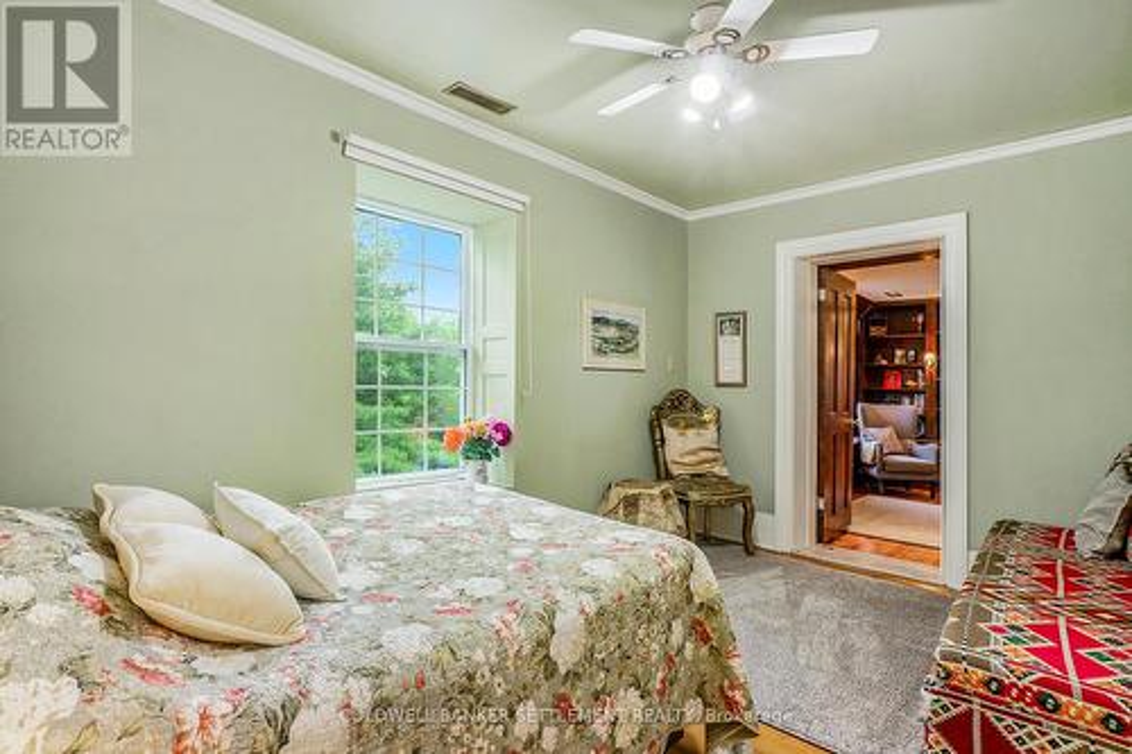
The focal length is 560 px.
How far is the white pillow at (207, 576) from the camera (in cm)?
112.0
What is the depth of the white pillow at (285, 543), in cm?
137.9
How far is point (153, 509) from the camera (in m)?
1.405
